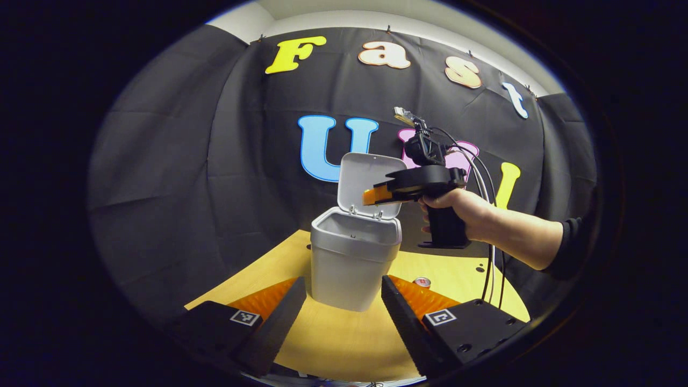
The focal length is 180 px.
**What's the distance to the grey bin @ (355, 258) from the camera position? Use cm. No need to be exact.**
35 cm.

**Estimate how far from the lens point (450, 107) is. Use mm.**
518 mm.

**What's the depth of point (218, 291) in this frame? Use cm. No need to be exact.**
35 cm.

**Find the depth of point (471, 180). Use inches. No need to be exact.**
23 in.

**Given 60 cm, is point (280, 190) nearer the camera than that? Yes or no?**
No.

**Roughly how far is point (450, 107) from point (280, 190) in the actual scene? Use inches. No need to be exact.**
35 in.

